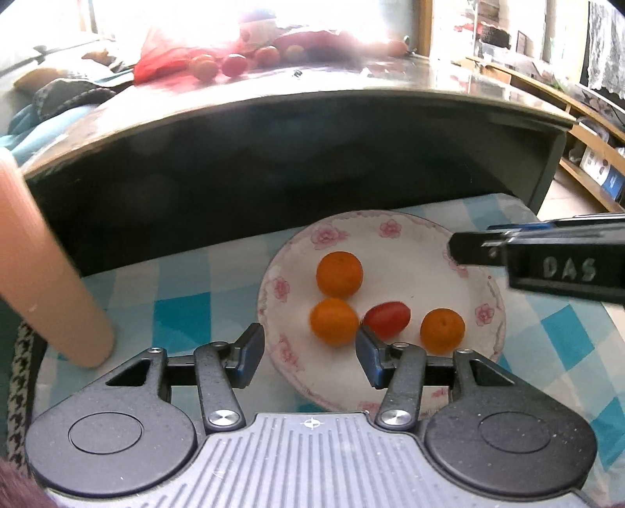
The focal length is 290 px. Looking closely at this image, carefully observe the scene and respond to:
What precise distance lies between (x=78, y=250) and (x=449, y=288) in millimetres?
357

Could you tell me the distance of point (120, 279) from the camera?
25.4 cm

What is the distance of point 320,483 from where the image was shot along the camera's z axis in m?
0.041

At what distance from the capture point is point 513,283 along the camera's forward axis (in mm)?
107

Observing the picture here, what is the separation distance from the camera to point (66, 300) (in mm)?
147

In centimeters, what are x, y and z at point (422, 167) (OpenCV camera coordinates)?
(10.7, -9.3, 25.6)

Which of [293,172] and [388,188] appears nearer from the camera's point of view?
[293,172]

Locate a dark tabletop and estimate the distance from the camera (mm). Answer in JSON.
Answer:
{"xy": [274, 129], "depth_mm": 197}

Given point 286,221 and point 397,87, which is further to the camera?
point 286,221

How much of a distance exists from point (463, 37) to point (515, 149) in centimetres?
185.2

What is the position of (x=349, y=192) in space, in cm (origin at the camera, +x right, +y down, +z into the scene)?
(3.5, -6.6, 26.2)

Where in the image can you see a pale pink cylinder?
[47, 274]

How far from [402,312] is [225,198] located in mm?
168

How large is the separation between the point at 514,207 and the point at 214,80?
1.256ft

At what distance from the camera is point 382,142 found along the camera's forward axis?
0.226 m

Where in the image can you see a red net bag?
(164, 59)

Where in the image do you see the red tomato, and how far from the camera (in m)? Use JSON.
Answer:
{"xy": [387, 321], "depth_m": 0.186}

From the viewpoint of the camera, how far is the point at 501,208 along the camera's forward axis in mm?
295

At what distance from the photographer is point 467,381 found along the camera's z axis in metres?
0.070

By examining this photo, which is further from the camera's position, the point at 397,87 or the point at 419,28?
the point at 419,28

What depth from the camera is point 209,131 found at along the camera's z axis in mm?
184
